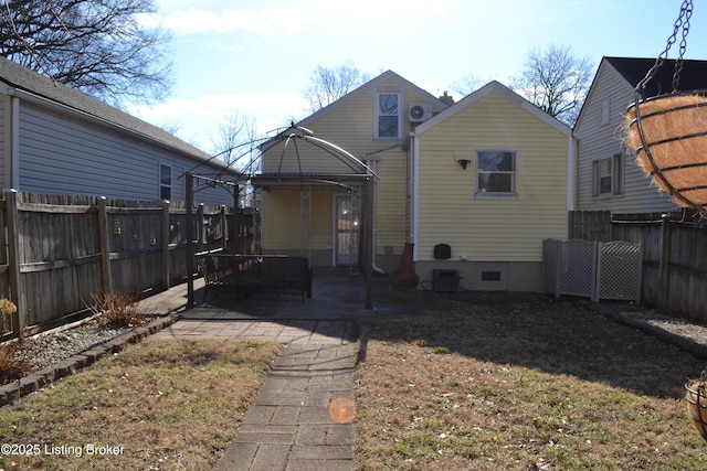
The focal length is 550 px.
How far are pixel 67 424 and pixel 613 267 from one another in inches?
398

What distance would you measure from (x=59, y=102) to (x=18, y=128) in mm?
1395

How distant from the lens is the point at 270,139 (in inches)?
426

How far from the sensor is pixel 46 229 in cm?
733

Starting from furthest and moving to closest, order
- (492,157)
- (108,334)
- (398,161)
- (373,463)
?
(398,161), (492,157), (108,334), (373,463)

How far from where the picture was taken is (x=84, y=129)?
12781 mm

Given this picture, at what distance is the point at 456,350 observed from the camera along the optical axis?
22.3ft

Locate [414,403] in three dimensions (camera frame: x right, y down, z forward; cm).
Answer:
(53, 146, 477)

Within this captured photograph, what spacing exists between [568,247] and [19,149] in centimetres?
1108

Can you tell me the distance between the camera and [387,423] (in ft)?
14.3

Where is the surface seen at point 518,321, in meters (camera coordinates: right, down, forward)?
(2.69, 1.40, 8.95)

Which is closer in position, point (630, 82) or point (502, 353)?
point (502, 353)

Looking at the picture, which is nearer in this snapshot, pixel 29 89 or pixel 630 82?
pixel 29 89

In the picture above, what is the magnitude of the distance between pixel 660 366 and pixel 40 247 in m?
7.71

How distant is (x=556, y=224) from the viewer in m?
12.7

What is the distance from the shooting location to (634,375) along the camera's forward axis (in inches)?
228

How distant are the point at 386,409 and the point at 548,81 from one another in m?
40.4

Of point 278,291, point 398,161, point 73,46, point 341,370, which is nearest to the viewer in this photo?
point 341,370

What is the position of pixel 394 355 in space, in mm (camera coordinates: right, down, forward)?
(483, 1405, 6410)

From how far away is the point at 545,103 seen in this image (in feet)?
133

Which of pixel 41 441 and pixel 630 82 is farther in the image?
pixel 630 82

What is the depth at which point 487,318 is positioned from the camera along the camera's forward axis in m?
9.17

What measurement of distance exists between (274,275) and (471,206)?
16.6 feet
